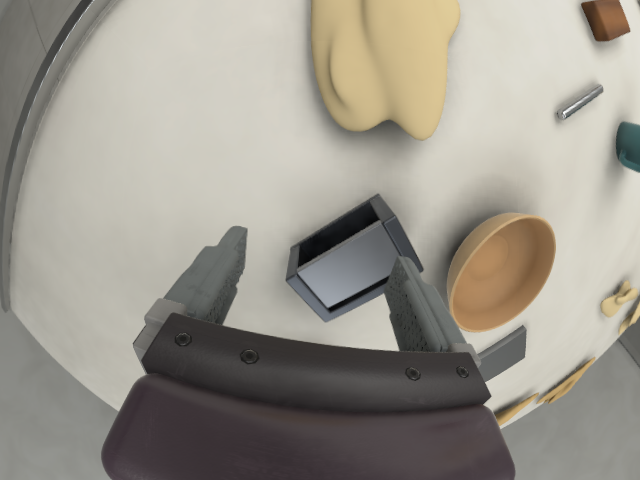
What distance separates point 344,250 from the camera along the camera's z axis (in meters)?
0.189

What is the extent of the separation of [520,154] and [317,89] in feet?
0.725

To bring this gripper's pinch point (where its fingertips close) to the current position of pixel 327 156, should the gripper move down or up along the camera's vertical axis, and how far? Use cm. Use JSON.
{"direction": "up", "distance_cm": 8.5}

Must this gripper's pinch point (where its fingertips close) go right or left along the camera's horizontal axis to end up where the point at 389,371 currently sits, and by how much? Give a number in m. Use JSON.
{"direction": "right", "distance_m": 0.018}

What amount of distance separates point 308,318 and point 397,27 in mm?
301

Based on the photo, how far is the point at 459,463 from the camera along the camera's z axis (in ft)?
0.111

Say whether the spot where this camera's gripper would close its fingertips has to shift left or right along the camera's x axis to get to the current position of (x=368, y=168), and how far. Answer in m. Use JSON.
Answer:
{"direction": "right", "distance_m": 0.043}

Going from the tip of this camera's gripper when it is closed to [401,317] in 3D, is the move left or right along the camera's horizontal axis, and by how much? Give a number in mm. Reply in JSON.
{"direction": "right", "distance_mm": 43}

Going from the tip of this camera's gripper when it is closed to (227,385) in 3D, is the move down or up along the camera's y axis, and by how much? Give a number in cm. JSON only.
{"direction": "down", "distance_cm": 1.9}

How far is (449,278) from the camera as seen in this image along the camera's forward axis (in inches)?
9.01

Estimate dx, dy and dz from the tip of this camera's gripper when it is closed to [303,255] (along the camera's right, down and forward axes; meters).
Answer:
(-0.015, 0.001, 0.080)

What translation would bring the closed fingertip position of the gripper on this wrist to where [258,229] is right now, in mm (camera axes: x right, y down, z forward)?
(-59, -23, 86)

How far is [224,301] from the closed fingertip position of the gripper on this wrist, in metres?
0.063

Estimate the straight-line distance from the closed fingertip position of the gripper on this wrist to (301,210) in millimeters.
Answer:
89

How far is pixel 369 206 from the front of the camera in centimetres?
22.5

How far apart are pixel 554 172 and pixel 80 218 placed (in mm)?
601

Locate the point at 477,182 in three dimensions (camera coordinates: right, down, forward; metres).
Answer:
(0.160, -0.058, 0.218)

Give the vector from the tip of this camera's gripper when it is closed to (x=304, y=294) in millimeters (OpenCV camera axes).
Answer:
(-13, 32, 53)

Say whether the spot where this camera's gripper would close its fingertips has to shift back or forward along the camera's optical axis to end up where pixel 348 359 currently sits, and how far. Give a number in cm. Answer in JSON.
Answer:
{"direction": "back", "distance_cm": 9.2}

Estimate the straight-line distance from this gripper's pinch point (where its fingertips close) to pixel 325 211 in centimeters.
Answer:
8.8
